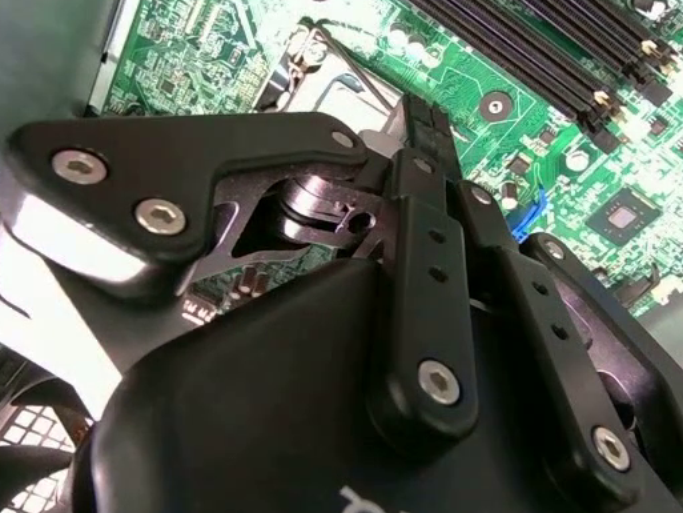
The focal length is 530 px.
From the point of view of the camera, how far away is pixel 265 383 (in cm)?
6.7

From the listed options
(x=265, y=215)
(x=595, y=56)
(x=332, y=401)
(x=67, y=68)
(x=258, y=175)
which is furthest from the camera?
(x=67, y=68)

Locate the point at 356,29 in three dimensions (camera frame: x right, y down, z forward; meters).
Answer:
(0.005, -0.078, 0.179)

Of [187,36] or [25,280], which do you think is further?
[187,36]

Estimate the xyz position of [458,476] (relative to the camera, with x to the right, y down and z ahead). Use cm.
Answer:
(1.5, 2.8, 6.8)

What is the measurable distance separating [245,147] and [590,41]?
0.128 meters

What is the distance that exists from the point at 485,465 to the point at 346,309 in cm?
3.0

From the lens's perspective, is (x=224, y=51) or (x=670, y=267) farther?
(x=670, y=267)

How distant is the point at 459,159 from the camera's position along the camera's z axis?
7.99 inches

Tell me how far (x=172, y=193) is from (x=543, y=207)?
0.152m

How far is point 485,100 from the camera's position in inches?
7.35

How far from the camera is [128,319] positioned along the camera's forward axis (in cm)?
7.5

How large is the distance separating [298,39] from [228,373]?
147 mm

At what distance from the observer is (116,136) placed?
84 millimetres

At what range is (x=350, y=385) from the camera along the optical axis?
0.239 ft

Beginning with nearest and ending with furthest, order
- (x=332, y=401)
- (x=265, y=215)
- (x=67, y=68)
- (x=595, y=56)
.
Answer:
(x=332, y=401) < (x=265, y=215) < (x=595, y=56) < (x=67, y=68)

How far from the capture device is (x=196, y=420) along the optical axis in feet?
0.194

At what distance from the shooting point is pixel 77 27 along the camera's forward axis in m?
0.176

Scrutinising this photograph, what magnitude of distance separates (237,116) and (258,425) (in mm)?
66

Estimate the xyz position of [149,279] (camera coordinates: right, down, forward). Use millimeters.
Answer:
(-26, 3, 74)

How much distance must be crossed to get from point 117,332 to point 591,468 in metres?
0.065

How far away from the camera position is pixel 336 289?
0.284 ft

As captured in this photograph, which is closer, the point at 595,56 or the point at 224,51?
the point at 595,56
